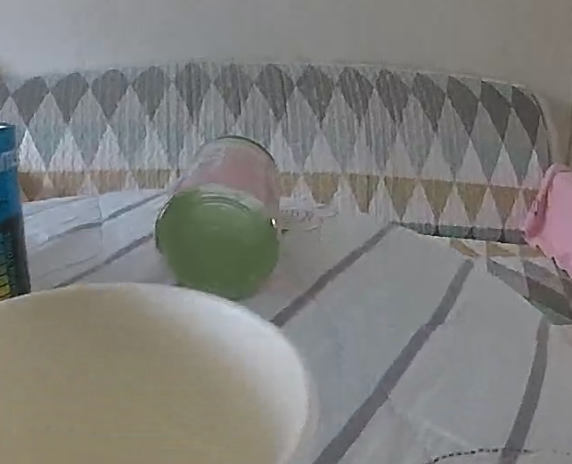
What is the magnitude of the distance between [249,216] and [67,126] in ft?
3.719

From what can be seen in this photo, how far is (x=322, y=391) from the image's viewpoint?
0.698 feet

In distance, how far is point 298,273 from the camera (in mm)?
317

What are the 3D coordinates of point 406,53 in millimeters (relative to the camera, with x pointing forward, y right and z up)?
(1522, 374, 517)

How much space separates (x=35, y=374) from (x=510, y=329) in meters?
0.248

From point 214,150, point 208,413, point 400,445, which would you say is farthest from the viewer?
point 214,150

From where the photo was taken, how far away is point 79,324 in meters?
0.098

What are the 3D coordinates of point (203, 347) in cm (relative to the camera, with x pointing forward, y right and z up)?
(9.6, -1.5, -2.1)

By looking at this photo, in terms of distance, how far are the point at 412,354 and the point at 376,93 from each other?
1225mm

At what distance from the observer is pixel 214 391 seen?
93mm

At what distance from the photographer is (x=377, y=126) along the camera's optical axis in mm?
1369

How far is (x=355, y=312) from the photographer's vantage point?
0.277m

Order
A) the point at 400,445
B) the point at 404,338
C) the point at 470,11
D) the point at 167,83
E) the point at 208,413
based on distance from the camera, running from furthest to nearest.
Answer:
the point at 470,11 → the point at 167,83 → the point at 404,338 → the point at 400,445 → the point at 208,413

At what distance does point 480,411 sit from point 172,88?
4.069 ft

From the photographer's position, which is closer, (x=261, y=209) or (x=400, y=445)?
(x=400, y=445)

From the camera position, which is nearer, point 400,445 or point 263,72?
point 400,445

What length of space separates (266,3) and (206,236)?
4.311 feet

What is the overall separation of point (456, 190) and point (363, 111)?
1.015ft

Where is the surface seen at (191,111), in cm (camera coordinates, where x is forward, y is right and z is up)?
(130.4, -21.5, 29.4)

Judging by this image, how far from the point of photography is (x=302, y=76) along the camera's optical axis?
1.386 meters

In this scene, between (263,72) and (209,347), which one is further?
(263,72)

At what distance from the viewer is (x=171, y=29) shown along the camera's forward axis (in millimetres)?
1404

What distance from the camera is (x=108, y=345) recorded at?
3.85 inches
